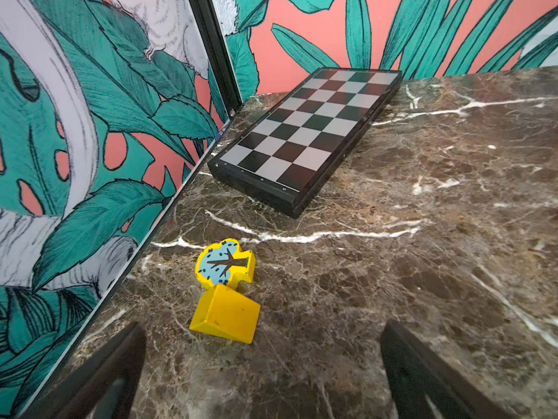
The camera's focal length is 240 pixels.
Fingertips: closer than 95 millimeters to the yellow clock block at (226, 262)? Reply YES or NO.
NO
Measured only along the gripper's pointing direction, how far away from the fingertips is the folded chessboard at (307, 134) in mm? Digits only.
244
What is the remaining forward travel for the fingers to reach the yellow wedge at (226, 317) in mm? Digits only.
64
